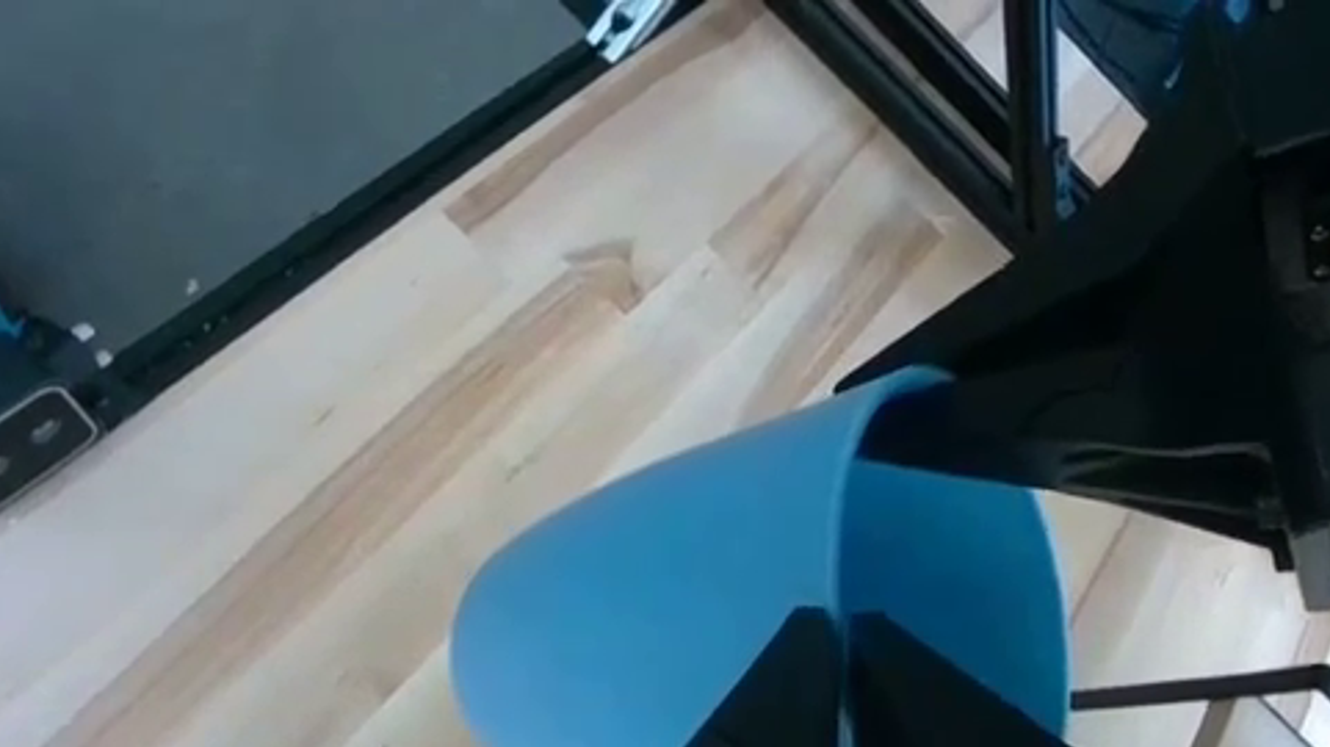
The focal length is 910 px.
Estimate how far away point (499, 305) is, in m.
0.40
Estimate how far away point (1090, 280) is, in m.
0.13
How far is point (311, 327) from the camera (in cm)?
36.6
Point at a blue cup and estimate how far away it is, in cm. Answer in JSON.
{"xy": [623, 610], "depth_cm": 13.7}
